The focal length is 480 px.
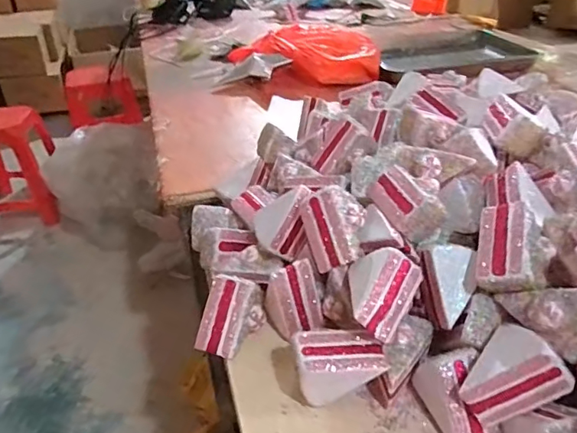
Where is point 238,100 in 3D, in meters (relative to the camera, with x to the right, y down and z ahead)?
(-0.119, -0.276, 1.145)

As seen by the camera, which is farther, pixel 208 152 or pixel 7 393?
pixel 7 393

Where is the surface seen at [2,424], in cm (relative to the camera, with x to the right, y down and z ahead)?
(-71.9, 52.4, 121.0)

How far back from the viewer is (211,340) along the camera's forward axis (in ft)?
1.746

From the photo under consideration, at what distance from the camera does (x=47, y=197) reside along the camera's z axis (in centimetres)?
203.6

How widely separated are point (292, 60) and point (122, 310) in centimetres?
92.5

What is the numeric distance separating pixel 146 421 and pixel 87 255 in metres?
0.864

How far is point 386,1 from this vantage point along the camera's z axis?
201.0cm

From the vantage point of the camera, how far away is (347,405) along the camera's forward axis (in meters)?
0.482

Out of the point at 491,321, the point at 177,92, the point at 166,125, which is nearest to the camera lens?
the point at 491,321

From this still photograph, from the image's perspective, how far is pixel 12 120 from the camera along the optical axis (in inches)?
78.07

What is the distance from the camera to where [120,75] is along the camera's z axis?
221.7cm

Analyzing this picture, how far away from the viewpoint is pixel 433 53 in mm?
1422

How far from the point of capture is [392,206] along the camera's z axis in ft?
1.725

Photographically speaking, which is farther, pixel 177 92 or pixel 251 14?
pixel 251 14

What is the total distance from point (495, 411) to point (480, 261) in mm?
138

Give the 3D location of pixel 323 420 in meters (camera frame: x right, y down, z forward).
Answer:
(0.034, 0.199, 0.469)

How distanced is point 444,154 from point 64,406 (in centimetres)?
119.7

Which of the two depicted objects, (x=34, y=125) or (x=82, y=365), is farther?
(x=34, y=125)

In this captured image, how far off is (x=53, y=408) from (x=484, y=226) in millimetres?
1225

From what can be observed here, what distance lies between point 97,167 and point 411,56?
1.205 meters

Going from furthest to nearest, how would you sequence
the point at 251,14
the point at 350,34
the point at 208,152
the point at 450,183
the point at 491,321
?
the point at 251,14 → the point at 350,34 → the point at 208,152 → the point at 450,183 → the point at 491,321

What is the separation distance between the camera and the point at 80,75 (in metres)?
2.425
